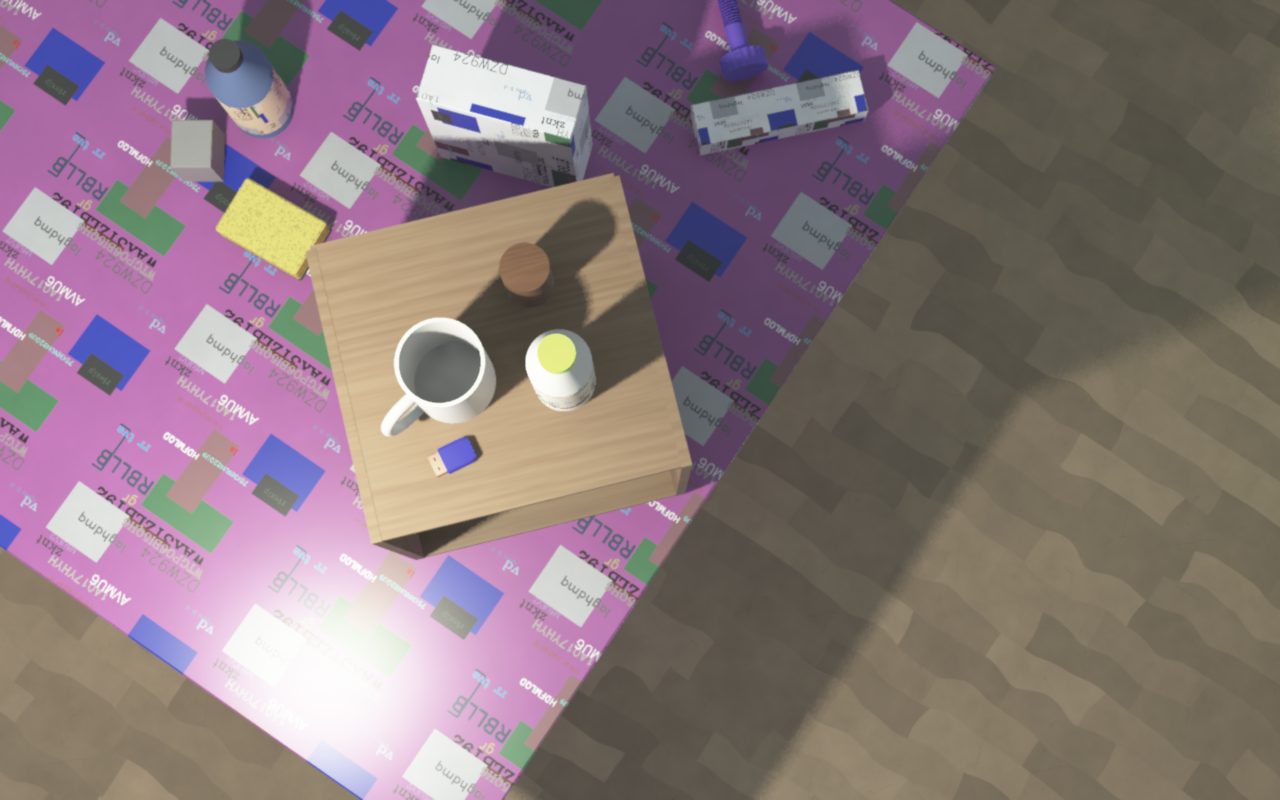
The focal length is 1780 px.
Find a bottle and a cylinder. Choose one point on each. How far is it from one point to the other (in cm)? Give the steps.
Bottle: at (248, 88), depth ≈ 173.1 cm
Cylinder: at (526, 274), depth ≈ 147.1 cm
Offset in the image plane ≈ 35.0 cm
Depth offset = 173.1 - 147.1 = 26.0 cm
Straight-line distance = √(offset in the image plane² + depth offset²) = √(35.0² + 26.0²) = 43.6 cm
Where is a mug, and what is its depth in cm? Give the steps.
Location: (440, 375)
Opposite edges: (422, 322), (442, 421)
Apparent size = √((442 - 422)² + (421 - 322)²) = 101 px
Real size ≈ 8.3 cm
Depth = focal length · real size / apparent size = 1780 · 8.3 / 101 = 146.3 cm
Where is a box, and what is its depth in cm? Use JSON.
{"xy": [506, 118], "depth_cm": 165.5}
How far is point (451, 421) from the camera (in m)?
1.510
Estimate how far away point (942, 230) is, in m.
2.599
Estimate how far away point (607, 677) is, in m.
2.513
